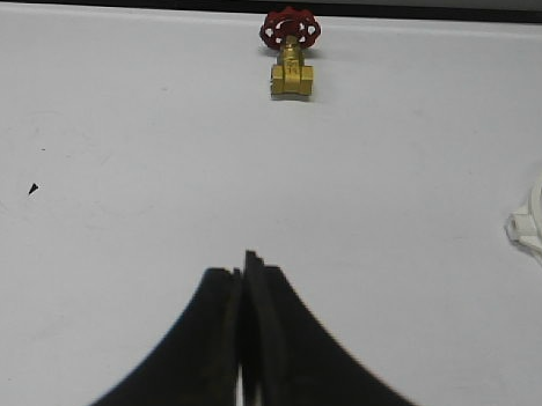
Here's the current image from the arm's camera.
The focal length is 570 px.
What's the distance to the surface at (395, 183) from the camera position? -> About 424 mm.
What's the distance to the surface at (200, 235) from the camera position? -> About 382 mm.
What's the distance to the surface at (50, 220) from the camera position? -> About 378 mm.
What's the distance to the surface at (423, 286) from the camera position? -> About 372 mm.
What's the distance to the surface at (155, 147) from the camera position? -> About 427 mm.
What's the distance to the surface at (285, 81) from the camera position? -> About 461 mm.
